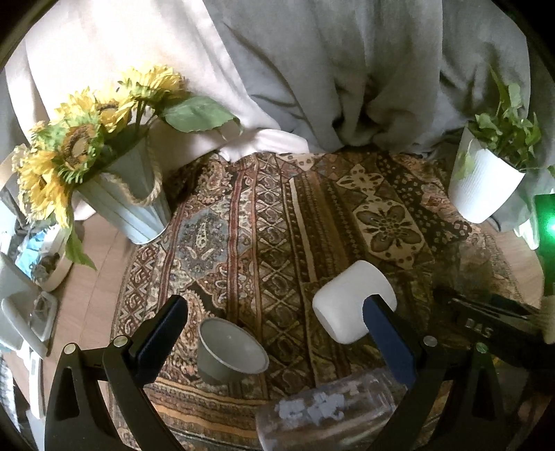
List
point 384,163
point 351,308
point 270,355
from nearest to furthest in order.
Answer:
point 351,308
point 270,355
point 384,163

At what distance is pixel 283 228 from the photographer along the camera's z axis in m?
0.309

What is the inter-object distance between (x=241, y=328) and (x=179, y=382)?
4.09 inches

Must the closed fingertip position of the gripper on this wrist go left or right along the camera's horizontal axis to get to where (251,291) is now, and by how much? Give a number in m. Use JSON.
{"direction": "left", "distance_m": 0.028}

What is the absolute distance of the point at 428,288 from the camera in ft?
0.724

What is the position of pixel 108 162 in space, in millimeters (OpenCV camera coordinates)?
(-198, -86, 186)

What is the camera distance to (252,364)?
0.164 metres

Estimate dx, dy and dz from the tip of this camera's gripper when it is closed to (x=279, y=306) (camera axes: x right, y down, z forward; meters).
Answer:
(0.005, 0.048, 0.105)

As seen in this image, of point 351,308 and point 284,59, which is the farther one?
point 284,59

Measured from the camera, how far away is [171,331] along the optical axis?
0.086 m

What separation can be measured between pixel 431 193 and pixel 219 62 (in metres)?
0.438

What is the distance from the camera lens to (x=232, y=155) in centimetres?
39.2

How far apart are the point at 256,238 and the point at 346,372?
8.31 inches

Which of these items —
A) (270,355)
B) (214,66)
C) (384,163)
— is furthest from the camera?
(384,163)

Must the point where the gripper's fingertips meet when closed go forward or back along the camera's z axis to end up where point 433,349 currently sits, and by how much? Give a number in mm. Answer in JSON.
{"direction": "back", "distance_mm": 74}

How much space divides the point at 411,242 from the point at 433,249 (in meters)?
0.039

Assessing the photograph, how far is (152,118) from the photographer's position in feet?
0.855

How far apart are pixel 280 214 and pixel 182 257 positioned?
163 mm

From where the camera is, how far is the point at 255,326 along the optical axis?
8.81 inches

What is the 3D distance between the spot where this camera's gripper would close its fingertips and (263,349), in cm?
11.2

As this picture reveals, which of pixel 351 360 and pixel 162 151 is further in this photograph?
pixel 162 151

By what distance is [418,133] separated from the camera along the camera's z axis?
267 millimetres

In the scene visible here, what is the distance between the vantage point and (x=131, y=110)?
6.37 inches

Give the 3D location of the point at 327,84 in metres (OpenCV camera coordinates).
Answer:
(0.075, -0.216, 0.245)

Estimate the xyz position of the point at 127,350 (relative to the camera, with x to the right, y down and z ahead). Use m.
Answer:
(-0.057, 0.045, 0.059)

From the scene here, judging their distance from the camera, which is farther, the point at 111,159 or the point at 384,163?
the point at 384,163

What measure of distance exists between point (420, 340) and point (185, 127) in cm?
29.8
